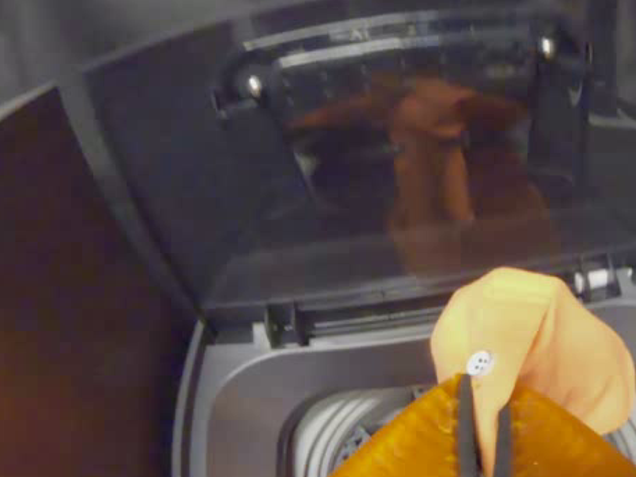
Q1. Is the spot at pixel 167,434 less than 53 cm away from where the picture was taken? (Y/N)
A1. Y

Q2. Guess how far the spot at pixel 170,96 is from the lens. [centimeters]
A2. 25.2 cm

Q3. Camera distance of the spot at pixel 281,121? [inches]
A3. 9.9 in

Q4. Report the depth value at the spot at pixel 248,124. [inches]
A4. 10.1 in

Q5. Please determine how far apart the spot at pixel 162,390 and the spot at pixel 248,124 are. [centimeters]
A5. 25.1 cm

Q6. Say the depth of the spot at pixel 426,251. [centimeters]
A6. 30.7 cm

